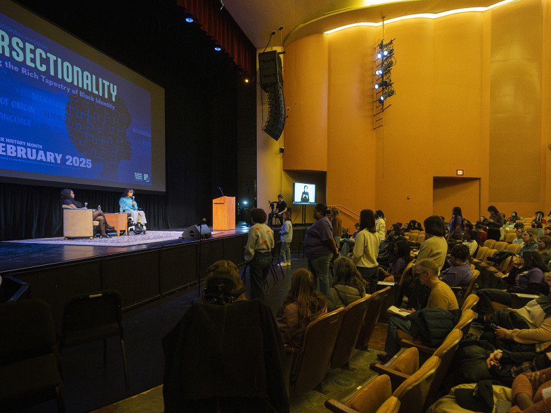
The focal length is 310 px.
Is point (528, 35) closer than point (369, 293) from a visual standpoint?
No

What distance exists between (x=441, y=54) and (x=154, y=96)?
10448mm

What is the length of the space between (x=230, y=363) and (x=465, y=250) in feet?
9.03

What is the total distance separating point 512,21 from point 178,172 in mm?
13302

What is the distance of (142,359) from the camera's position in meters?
2.76

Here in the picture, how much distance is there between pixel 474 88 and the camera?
11.5 m

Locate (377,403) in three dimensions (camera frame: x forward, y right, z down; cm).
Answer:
(133, 44, 84)

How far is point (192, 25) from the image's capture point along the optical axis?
7.57m

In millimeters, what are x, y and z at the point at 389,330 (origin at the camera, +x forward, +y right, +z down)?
(2526, 931, 1011)

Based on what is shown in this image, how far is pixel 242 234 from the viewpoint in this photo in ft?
22.8

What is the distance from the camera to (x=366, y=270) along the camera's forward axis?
146 inches

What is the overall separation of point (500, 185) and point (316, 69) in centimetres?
830

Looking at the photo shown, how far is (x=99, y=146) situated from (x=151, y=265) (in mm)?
3840

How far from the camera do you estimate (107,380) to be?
241 centimetres

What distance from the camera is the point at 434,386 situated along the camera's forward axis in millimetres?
1688

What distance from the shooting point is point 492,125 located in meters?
11.7

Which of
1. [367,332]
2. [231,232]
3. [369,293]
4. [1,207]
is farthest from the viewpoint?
[231,232]

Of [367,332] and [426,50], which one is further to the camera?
[426,50]

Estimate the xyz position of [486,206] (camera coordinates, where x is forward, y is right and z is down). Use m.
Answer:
(11.64, 8.02, -0.01)

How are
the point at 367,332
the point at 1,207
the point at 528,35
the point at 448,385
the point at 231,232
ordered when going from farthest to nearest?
the point at 528,35 > the point at 231,232 > the point at 1,207 > the point at 367,332 > the point at 448,385

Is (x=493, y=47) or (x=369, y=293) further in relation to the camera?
(x=493, y=47)

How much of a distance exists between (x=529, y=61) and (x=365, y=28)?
6.15 meters

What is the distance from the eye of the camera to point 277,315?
2.19 m
